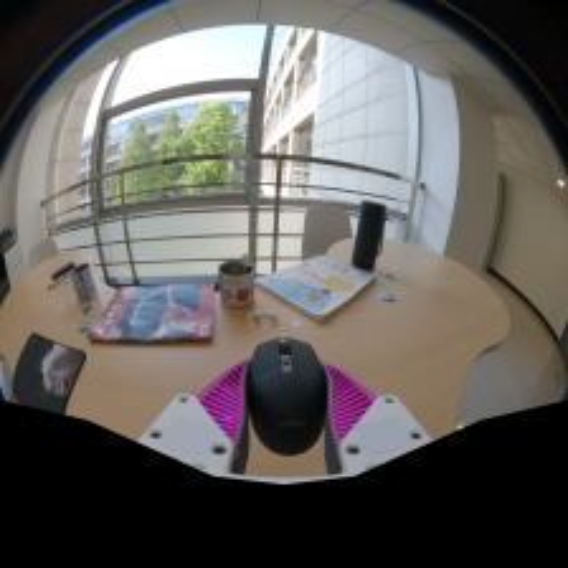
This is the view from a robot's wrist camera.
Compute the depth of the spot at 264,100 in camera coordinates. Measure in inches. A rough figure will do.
around 50 in
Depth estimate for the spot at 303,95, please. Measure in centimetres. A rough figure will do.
around 336 cm
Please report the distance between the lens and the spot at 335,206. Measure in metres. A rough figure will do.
around 1.40 m
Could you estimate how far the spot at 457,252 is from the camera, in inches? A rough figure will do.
around 58 in
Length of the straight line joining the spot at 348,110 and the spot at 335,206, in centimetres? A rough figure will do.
around 279 cm
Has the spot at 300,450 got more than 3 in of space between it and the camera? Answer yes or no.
yes
